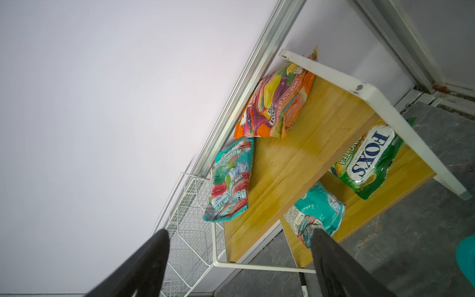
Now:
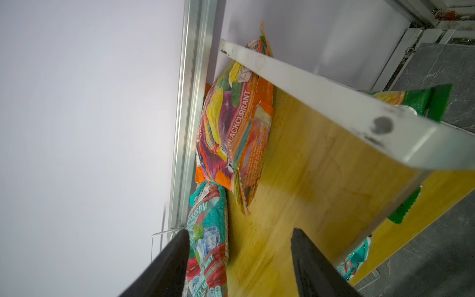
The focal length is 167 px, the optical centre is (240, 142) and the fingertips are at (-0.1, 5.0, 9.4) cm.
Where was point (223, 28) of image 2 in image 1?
[283, 43]
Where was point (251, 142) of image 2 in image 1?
[294, 104]
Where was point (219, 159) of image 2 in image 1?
[264, 118]
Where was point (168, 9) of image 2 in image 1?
[255, 22]
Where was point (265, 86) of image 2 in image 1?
[309, 79]
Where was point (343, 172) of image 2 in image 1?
[340, 121]
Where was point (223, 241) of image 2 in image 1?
[249, 171]
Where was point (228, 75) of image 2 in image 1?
[286, 69]
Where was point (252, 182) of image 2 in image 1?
[288, 125]
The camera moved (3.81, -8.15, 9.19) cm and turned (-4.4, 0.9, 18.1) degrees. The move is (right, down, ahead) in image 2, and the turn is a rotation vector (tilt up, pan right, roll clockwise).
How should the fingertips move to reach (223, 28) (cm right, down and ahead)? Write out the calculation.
Same point in image 1: (283, 43)
Lens distortion: small, but non-square pixels can throw off triangulation
Estimated depth ≈ 21.3 cm
Right of the camera ≈ -2.2 cm
Down from the camera ≈ -13.7 cm
From the fingertips = (right, down, depth) - fingertips = (-2.2, -13.7, 21.3) - (-0.1, 5.0, 9.4) = (-2.1, -18.7, 11.9) cm
Between the fingers? no
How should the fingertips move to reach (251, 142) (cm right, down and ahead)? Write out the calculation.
Same point in image 1: (294, 104)
Lens distortion: small
With the camera's turn undone = (294, 104) rotated by (4.4, -0.9, -18.1) degrees = (276, 76)
Disparity in y = 76 - 142 = -66 px
Pixels from centre = 76 - 142 = -66 px
Depth = (focal length * move down - pixels from centre * move ahead) / disparity = (167 * (-8.15) - (-66) * 9.19) / (-66) = (-1361.05 - (-606.54)) / (-66) = -754.51 / (-66) = 11.4 cm
Right of the camera = (x - centre x) * depth / focal length = (251 - 240) * 11.4 / 167 = 0.8 cm
Down from the camera = (y - centre y) * depth / focal length = (142 - 142) * 11.4 / 167 = 0.0 cm
From the fingertips = (right, down, depth) - fingertips = (0.8, 0.0, 11.4) - (-0.1, 5.0, 9.4) = (0.9, -5.0, 2.0) cm
Between the fingers? no
